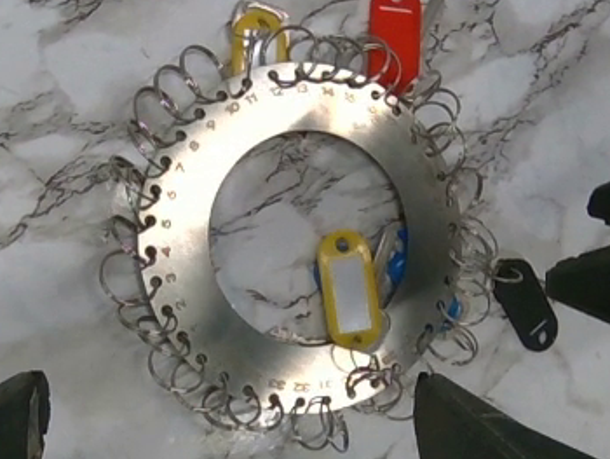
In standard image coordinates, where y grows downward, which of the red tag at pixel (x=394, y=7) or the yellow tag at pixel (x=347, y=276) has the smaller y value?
the red tag
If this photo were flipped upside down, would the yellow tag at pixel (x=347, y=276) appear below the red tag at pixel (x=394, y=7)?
no
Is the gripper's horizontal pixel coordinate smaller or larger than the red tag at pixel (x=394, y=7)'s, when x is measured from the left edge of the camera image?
smaller
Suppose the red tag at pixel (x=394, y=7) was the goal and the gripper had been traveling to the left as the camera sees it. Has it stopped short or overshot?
overshot
